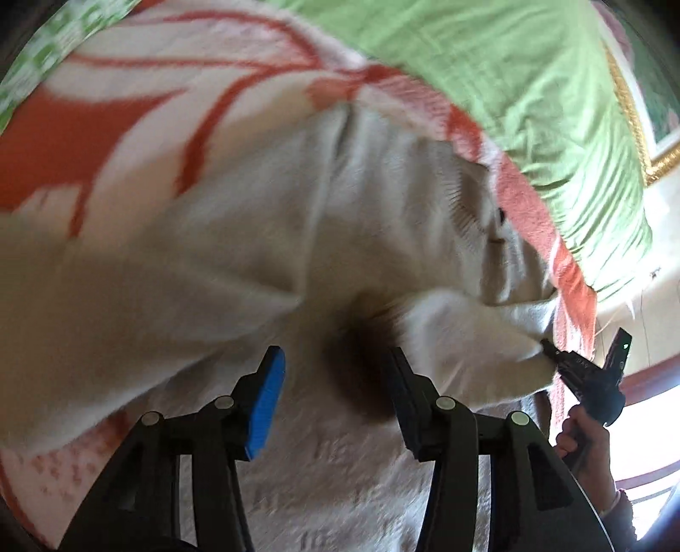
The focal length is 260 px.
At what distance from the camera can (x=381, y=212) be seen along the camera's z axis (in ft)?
0.60

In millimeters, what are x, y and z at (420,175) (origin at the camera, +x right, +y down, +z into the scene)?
(73, -93, 202)

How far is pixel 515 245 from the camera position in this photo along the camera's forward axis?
0.944 ft

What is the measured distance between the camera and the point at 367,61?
0.711 feet

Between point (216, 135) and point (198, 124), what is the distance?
0.056 ft

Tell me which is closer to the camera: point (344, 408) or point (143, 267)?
point (143, 267)

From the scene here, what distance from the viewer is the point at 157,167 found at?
11.7 centimetres

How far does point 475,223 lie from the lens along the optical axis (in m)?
0.23

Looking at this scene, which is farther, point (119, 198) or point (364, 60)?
point (364, 60)

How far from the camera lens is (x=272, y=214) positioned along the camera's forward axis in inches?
5.55

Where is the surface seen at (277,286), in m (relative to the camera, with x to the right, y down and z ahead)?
(-0.030, 0.001, 0.134)

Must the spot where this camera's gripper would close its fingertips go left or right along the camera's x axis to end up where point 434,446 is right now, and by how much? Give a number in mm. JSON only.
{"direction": "right", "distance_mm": 29}

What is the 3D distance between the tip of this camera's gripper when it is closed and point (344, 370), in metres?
0.03

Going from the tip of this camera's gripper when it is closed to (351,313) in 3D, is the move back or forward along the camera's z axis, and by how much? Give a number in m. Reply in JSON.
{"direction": "forward", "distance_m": 0.036}

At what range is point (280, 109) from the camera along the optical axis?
0.16 meters

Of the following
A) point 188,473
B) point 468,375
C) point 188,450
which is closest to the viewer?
point 188,450

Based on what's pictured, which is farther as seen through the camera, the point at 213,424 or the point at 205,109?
the point at 205,109

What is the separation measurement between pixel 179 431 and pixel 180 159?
0.14 m

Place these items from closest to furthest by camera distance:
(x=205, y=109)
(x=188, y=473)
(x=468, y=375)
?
(x=188, y=473) < (x=205, y=109) < (x=468, y=375)

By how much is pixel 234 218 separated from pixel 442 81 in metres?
0.28

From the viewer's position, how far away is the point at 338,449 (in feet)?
0.46

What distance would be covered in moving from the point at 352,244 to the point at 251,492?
0.17 meters

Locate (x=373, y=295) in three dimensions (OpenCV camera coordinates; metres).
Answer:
(0.026, 0.007, 0.176)

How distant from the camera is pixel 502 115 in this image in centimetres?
22.9

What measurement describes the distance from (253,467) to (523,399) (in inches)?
12.29

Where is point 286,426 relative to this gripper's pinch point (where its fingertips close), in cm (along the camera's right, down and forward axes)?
(-2.7, 4.4, 0.1)

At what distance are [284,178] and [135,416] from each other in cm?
15.5
